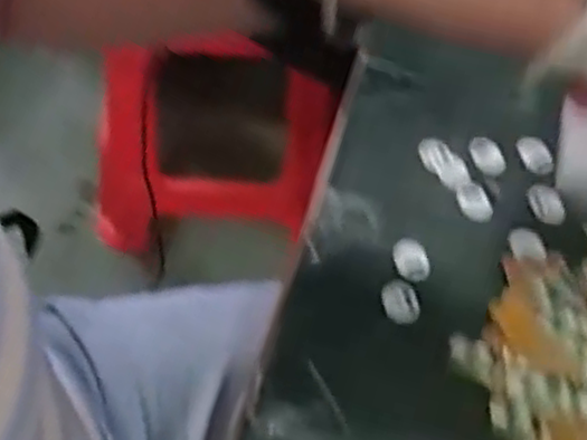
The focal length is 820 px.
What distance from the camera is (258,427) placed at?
344 millimetres

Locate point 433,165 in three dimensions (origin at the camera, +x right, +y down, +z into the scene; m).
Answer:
(0.076, -0.029, 0.447)

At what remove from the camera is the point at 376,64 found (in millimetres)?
470

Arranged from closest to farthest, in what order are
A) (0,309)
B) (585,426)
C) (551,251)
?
(0,309), (585,426), (551,251)

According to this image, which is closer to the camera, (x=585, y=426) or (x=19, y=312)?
(x=19, y=312)

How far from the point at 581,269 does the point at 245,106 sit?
948 millimetres

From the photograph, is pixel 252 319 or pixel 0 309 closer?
pixel 0 309

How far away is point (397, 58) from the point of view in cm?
45.1

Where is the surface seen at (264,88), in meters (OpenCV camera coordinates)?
(-0.045, -0.201, 1.247)

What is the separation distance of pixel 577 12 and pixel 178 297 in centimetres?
37.0

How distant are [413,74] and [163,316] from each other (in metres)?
0.243

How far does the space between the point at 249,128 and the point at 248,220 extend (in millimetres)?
212

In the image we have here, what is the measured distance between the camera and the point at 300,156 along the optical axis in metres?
1.075

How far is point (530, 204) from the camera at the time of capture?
1.425 ft

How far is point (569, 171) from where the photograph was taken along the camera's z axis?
391 mm

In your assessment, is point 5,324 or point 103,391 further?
point 103,391

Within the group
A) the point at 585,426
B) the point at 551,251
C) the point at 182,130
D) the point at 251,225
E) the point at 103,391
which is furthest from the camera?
the point at 182,130

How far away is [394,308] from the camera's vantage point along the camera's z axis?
1.290 feet

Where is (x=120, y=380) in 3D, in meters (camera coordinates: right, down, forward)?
(-0.113, 0.105, 0.528)

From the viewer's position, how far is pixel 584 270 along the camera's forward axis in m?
0.410

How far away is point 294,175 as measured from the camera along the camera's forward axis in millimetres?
1101

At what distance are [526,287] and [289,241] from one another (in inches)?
31.04

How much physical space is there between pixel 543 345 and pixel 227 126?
3.372ft
